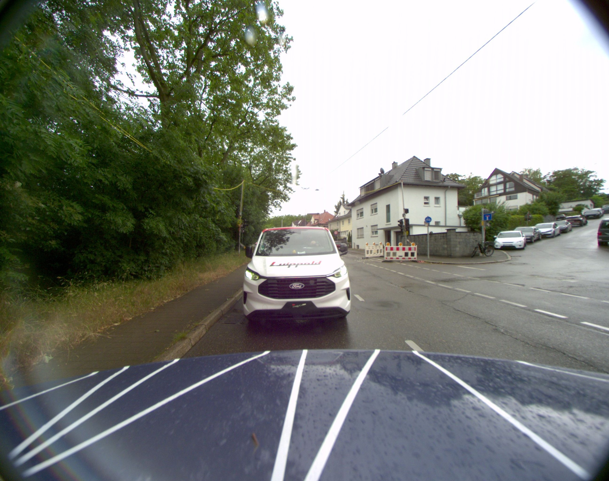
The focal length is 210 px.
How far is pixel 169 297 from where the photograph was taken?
5633 millimetres

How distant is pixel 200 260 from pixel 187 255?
0.62m

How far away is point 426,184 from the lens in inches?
937

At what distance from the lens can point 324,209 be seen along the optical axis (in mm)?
77829

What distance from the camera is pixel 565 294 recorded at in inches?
232

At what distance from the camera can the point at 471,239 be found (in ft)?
46.9

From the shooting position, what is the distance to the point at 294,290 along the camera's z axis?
3308 mm

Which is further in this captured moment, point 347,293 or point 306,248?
point 306,248

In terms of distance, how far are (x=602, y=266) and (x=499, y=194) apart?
54215mm

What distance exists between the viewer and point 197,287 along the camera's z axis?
700 centimetres

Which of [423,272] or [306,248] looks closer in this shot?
[306,248]

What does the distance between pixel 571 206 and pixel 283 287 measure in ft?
301

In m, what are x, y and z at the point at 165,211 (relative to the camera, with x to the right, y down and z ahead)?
(-4.13, -0.91, 6.29)

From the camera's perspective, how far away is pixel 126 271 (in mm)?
5765

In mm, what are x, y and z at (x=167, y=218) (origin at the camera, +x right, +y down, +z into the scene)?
(-3656, -655, 5640)

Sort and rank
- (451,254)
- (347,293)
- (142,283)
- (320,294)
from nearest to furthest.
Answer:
(320,294) < (347,293) < (142,283) < (451,254)

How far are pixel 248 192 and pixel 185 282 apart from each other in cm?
1175

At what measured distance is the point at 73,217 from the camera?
13.0 feet

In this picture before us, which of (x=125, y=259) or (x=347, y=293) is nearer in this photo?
(x=347, y=293)

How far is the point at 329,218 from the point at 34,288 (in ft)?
232

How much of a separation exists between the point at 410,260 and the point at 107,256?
15051 millimetres

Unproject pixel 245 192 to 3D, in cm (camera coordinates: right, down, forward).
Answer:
(-514, -424, 1819)

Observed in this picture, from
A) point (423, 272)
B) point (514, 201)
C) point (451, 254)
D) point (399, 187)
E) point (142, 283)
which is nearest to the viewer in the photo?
point (142, 283)
